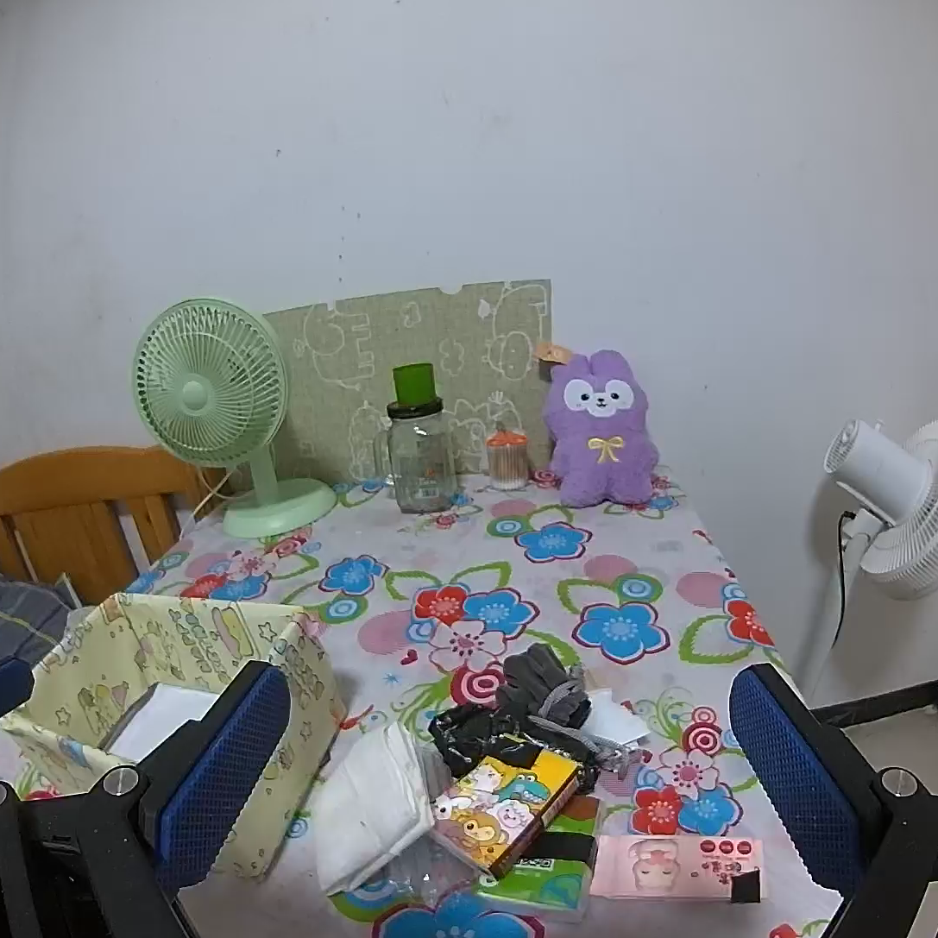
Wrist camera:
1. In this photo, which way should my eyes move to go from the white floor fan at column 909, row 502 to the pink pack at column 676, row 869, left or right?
left
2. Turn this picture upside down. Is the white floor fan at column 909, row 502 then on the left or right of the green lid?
left
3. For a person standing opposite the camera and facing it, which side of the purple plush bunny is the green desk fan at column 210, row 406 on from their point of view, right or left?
right
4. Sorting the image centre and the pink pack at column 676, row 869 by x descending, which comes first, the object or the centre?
the object
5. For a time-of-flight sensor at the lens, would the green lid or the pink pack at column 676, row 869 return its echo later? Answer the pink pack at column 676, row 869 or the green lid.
the green lid
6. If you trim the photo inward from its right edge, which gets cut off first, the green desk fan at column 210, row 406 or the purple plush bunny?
the purple plush bunny
